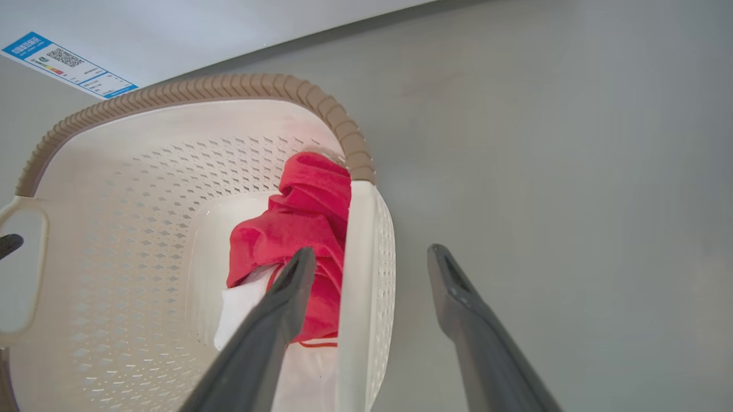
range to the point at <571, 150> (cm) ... 24.0
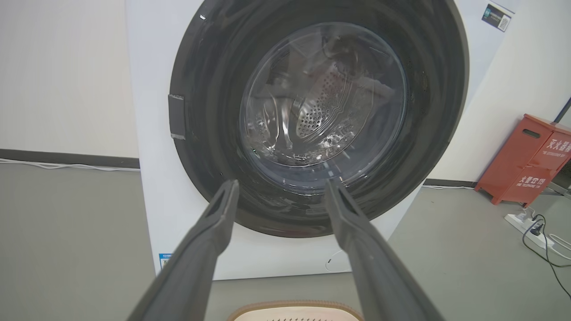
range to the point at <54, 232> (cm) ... 58.7
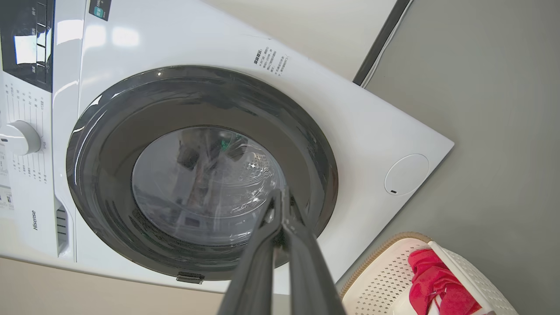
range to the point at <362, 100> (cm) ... 31.3
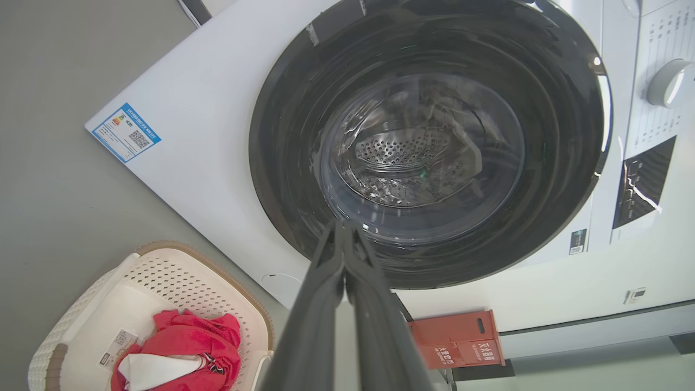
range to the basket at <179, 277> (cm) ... 41.0
